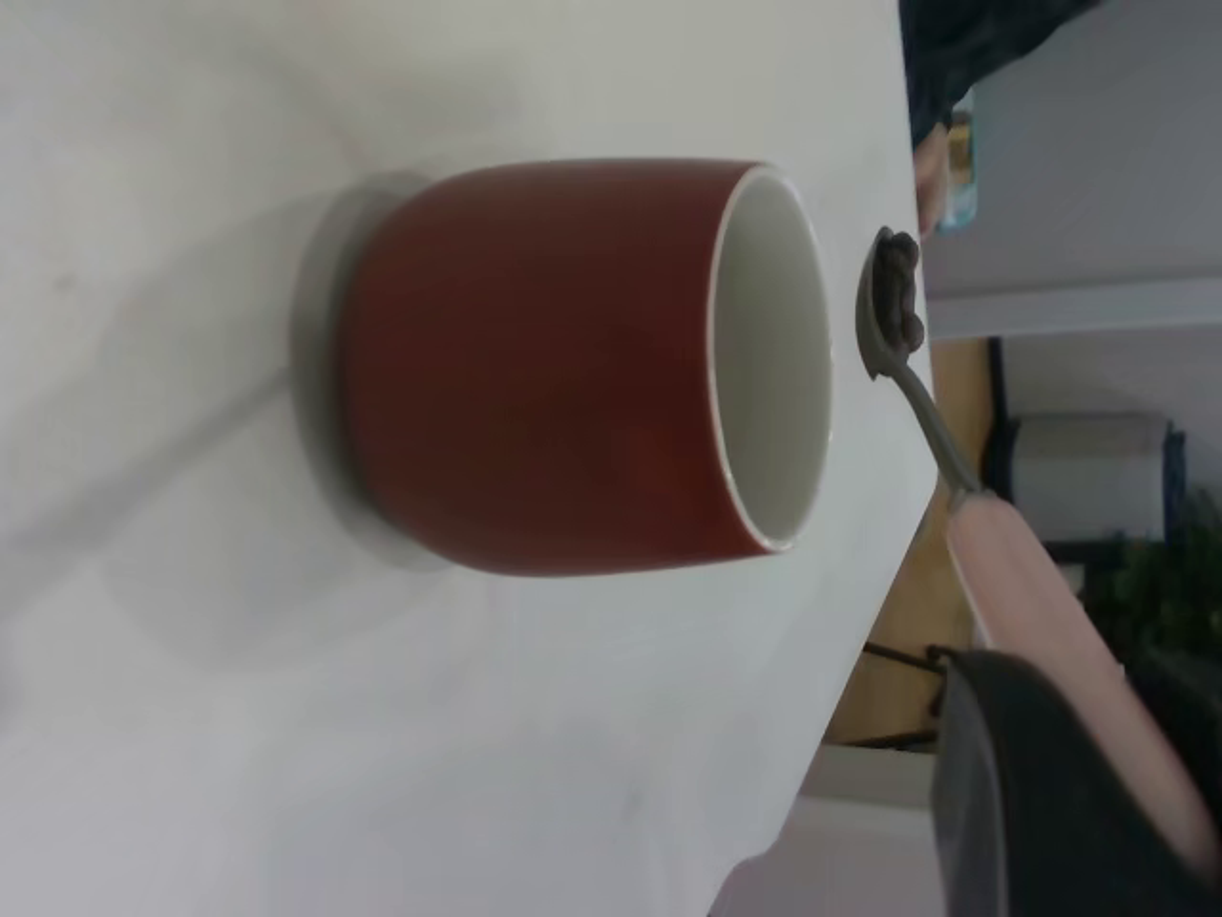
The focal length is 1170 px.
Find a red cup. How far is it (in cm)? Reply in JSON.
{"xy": [554, 363], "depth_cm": 22.0}
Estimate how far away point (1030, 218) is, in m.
1.469
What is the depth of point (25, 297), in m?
0.191
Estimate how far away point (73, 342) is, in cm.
19.8
